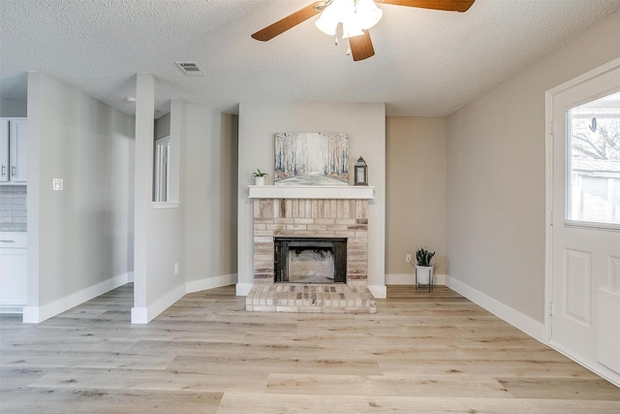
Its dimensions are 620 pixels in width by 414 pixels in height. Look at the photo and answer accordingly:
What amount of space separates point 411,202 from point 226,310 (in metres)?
2.93

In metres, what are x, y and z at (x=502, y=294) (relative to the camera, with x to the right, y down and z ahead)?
(2.00, 0.91, 3.11)

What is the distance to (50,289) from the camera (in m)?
3.09

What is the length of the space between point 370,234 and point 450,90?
6.27ft

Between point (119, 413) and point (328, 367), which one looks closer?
point (119, 413)

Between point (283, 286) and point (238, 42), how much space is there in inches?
105

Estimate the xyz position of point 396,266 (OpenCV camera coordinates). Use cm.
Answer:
(128, 87, 441)

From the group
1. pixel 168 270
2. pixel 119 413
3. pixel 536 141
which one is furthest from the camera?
pixel 168 270

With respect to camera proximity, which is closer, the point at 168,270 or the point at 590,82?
the point at 590,82

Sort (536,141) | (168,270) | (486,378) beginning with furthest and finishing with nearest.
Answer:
(168,270) > (536,141) > (486,378)

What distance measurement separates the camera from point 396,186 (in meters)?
4.43

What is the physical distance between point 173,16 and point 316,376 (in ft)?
8.75

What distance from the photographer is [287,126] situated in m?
3.86

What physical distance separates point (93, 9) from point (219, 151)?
2.34m

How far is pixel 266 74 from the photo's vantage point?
2992 millimetres

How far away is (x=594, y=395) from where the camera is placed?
1856 millimetres

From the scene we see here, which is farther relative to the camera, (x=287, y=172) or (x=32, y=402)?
(x=287, y=172)

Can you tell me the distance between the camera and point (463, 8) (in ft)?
5.23

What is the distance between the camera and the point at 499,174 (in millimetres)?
3180

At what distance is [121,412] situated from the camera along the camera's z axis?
5.56ft

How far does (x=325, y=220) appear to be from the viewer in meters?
3.76

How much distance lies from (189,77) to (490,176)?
3.42 meters

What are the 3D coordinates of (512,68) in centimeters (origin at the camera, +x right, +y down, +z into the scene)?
(189, -129, 279)
